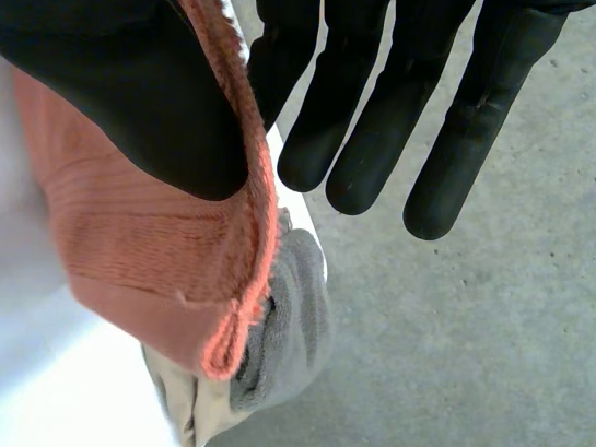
Point 390,368 and point 553,301: which of them is farther from the lens? Farther: point 390,368
Is point 541,192 nearer to the camera than point 505,357, or the other way round? I'd say point 541,192.
Depth check: which is nearer the camera, point 556,214 or point 478,381? Point 556,214 is closest.
How far is point 451,297 from where the picture was taken? Roughly is fine. Depth: 780 mm.
Estimate how far point 556,214 lies from point 505,357 in the physical scene. Roughly is fine. Best guess: 280 mm.
Kindly provide the distance between point 390,368 and point 478,381. Roughly is fine. Around 167 mm, point to point.
